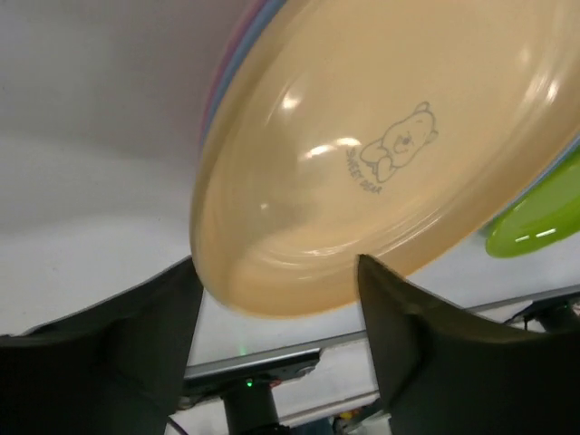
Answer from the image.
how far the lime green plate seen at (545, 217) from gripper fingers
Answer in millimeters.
310 mm
